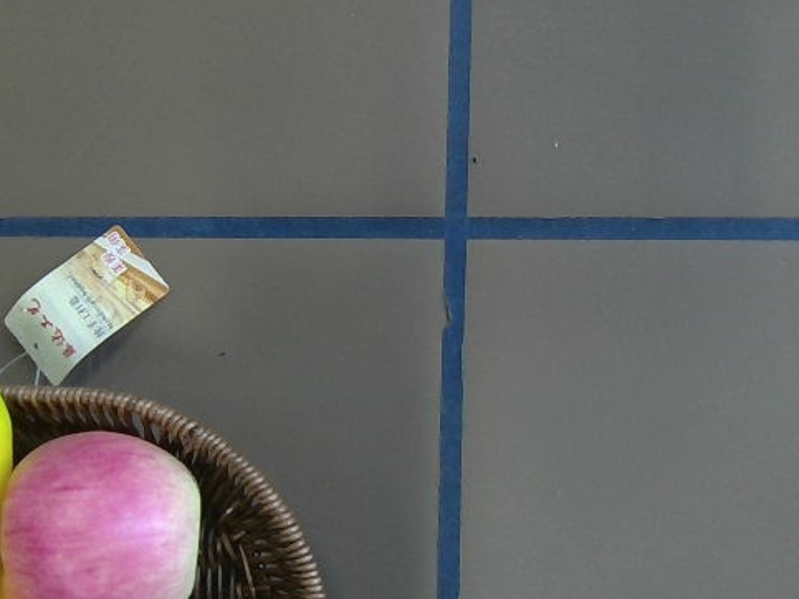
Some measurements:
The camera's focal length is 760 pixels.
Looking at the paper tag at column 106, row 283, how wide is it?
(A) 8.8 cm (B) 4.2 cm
(B)
